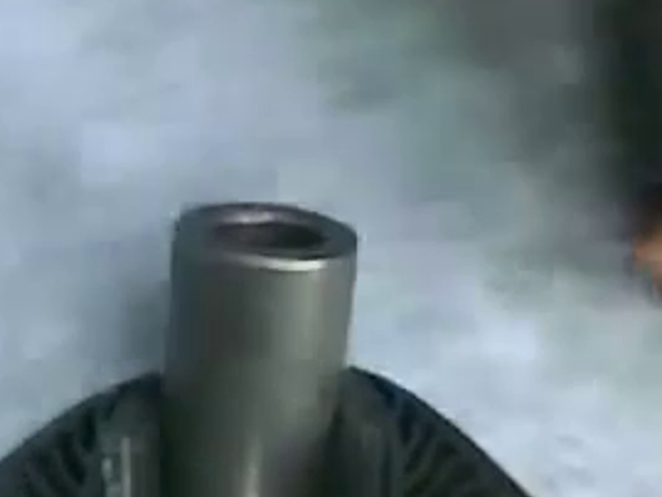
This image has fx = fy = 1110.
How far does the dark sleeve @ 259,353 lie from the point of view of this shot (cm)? 11 cm
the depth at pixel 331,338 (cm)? 11 cm
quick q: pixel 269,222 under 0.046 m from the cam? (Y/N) N
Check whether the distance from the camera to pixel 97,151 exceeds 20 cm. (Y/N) N
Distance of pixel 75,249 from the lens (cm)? 13 cm
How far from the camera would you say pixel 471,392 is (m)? 0.14 m
